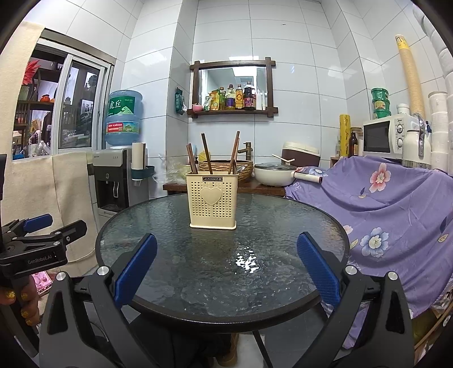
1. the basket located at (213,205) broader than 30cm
No
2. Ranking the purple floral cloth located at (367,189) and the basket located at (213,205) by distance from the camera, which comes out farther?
The purple floral cloth
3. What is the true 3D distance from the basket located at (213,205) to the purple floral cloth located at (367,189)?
82.1cm
